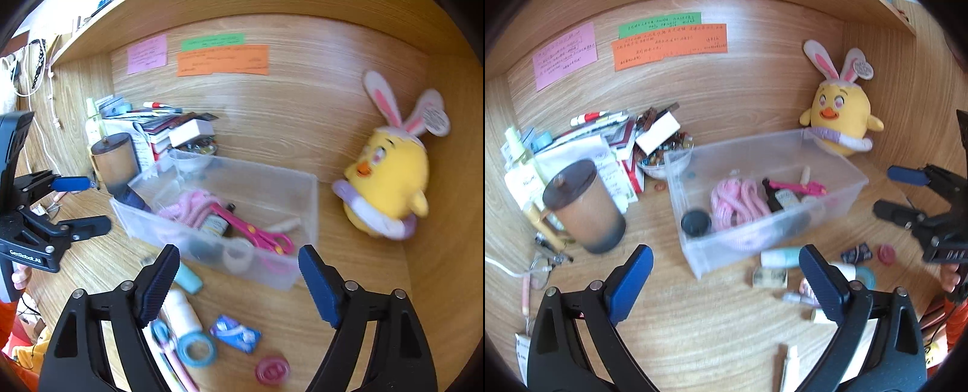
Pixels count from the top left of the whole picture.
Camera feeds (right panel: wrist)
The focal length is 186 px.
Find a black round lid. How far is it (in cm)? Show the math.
Location: (695, 222)
Opposite edges: (681, 228), (710, 218)
Span in the image = √((710 − 681)² + (228 − 218)²) = 31 px
Actual span ≈ 2.5 cm
Depth = focal length × actual span ÷ span in the image = 186 × 2.5 ÷ 31 = 15.0 cm
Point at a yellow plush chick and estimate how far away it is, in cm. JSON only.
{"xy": [838, 119], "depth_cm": 30.1}
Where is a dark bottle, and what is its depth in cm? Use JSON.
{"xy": [779, 198], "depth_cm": 23.0}
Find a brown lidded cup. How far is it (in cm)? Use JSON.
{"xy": [585, 208], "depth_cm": 16.9}
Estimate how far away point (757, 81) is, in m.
0.33
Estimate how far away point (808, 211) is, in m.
0.19
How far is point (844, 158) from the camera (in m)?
0.24
